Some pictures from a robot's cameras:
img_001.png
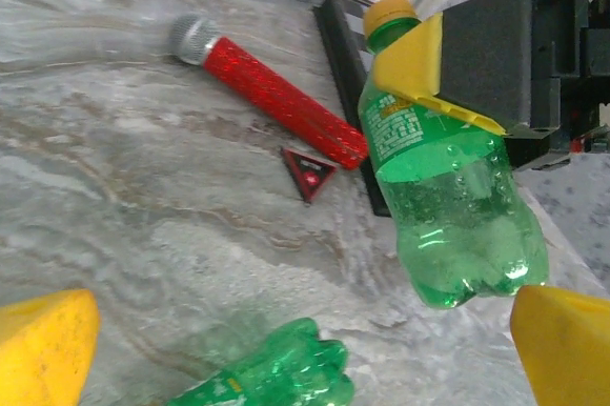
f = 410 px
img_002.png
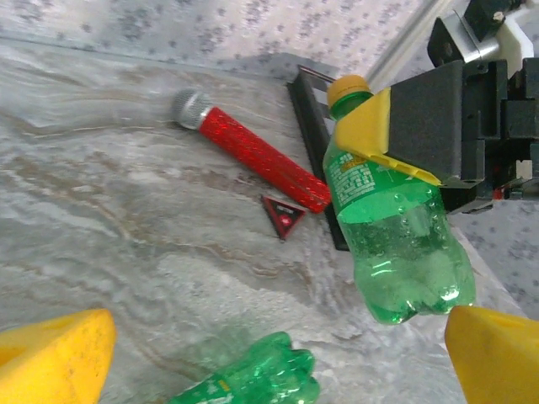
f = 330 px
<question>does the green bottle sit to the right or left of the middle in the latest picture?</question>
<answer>right</answer>
